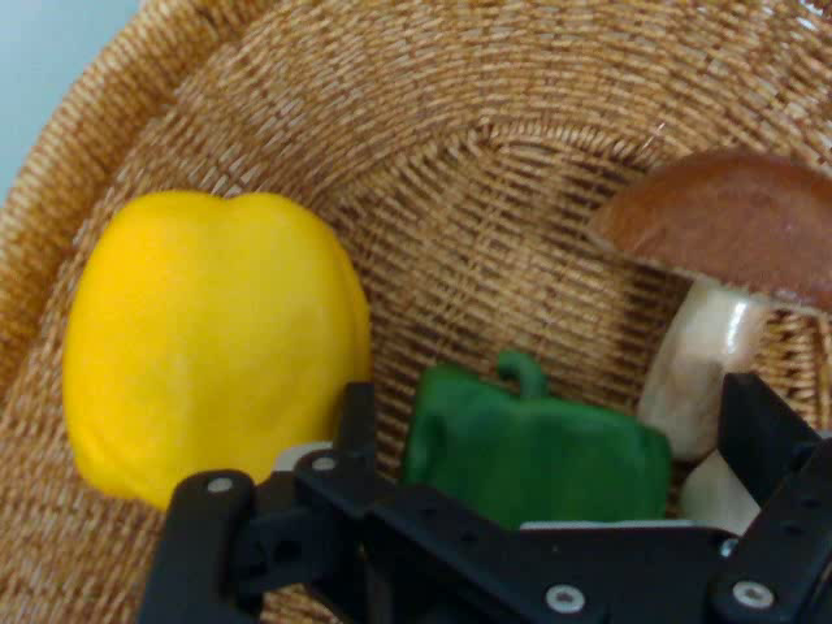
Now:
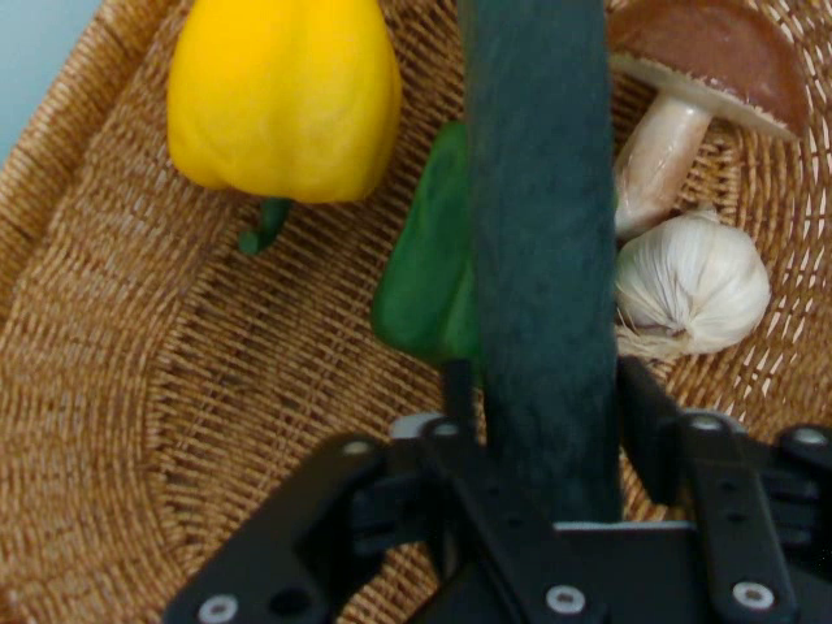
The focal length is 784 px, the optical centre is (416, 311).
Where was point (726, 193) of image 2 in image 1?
[797, 371]
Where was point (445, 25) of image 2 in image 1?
[414, 204]
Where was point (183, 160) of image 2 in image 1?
[93, 476]
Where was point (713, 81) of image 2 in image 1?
[781, 292]
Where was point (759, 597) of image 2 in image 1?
on the gripper
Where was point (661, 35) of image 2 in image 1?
[696, 234]
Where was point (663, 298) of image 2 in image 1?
hidden
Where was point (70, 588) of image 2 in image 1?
out of view
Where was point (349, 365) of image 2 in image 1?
out of view
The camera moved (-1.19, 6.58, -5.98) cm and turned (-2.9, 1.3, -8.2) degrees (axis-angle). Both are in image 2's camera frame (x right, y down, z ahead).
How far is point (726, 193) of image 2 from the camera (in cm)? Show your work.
Match in image 1: (797, 371)
Lens distortion: small
Without the rotation = (797, 371) rotated by (2.9, -1.3, 8.2) degrees = (764, 383)
Shift in y = 383 − 193 = 190 px
Pixels from centre = 383 − 311 = 72 px
Depth = (focal length × move down − pixels from centre × move ahead) / shift = (784 × 6.58 − 72 × (-5.98)) / 190 = (5158.72 − (-430.56)) / 190 = 5589.28 / 190 = 29.4 cm
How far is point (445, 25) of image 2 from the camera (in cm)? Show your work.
Match in image 1: (414, 204)
Lens distortion: small
Without the rotation = (414, 204) rotated by (2.9, -1.3, 8.2) degrees = (414, 163)
Shift in y = 163 − 25 = 138 px
Pixels from centre = 163 − 311 = -148 px
Depth = (focal length × move down − pixels from centre × move ahead) / shift = (784 × 6.58 − (-148) × (-5.98)) / 138 = (5158.72 − 885.04) / 138 = 4273.68 / 138 = 31.0 cm
